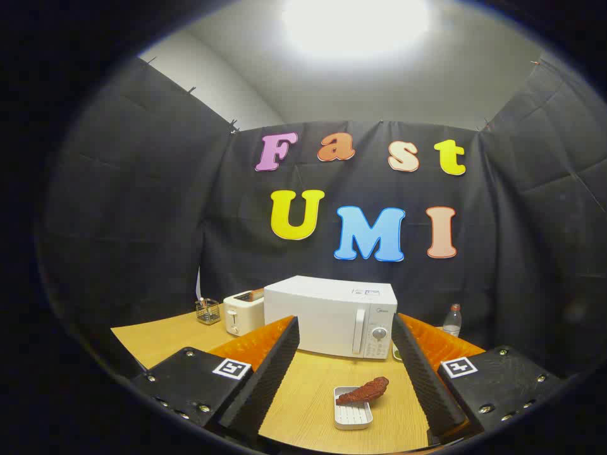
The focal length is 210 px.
The depth of the white toaster at (242, 313) is twenty-three inches.
The distance between the camera and pixel (329, 117) comes out to ninety-one inches.
From the viewpoint of this photo, pixel (287, 188) is forty-four inches away.
The white microwave at (332, 314) appears at a camera distance of twenty inches.
The distance from the white microwave at (332, 314) to pixel (312, 171) is thirty-four inches.
Measured from the camera, pixel (367, 244) is thirty-six inches away.
Of pixel (312, 171) and pixel (400, 290), the shallower in depth is pixel (400, 290).
